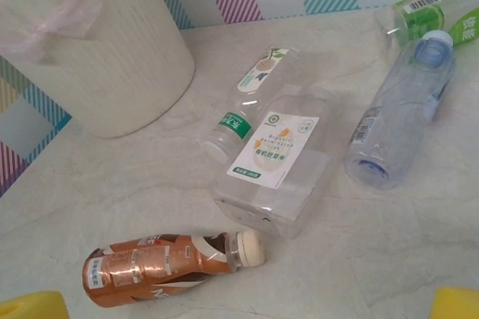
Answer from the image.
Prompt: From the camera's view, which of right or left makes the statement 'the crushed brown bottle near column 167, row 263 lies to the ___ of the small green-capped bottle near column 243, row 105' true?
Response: Left

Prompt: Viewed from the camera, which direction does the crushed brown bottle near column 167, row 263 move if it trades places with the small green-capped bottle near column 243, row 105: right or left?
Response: Right

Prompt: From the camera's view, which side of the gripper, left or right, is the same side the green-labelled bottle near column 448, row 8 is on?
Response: Right

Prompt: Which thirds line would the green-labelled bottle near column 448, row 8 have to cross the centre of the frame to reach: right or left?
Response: Left

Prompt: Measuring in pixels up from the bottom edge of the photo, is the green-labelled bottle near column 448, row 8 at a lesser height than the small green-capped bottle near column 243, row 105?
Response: No

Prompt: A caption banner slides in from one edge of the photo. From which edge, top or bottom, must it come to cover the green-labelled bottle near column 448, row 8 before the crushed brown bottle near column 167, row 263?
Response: Top

